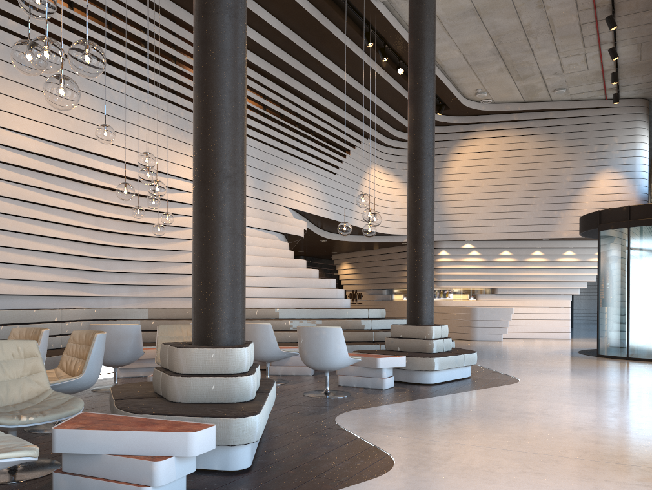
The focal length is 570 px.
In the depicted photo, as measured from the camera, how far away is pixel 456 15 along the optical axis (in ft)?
35.0

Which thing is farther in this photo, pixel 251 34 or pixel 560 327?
pixel 560 327

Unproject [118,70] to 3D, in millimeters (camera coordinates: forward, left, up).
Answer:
(7773, 2742, 2289)

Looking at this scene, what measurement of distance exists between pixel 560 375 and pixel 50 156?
719 cm

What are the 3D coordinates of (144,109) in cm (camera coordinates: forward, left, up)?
(813, 253, 187)

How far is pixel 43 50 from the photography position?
2801 mm

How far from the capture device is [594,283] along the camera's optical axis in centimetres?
2970

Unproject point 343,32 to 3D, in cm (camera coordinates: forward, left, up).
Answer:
(1090, -31, 386)

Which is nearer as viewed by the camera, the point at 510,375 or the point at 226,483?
the point at 226,483

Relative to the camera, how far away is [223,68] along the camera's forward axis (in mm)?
4023

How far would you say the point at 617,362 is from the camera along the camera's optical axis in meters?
9.64

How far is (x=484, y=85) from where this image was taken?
13.9 metres

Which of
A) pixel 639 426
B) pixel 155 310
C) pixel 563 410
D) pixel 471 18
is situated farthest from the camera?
pixel 471 18

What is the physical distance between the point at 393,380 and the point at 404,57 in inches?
296

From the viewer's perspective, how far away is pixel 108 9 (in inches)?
310

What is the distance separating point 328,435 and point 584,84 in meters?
12.5

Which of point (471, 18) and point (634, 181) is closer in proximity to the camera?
point (471, 18)

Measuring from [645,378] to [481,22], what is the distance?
6.87m

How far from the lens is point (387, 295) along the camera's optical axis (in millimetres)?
18381

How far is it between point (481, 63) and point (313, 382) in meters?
8.65

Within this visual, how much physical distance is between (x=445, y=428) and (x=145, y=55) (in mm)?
6662

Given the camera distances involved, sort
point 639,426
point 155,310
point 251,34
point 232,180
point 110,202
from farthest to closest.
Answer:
point 251,34 > point 155,310 > point 110,202 > point 639,426 > point 232,180

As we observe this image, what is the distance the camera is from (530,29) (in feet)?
36.7
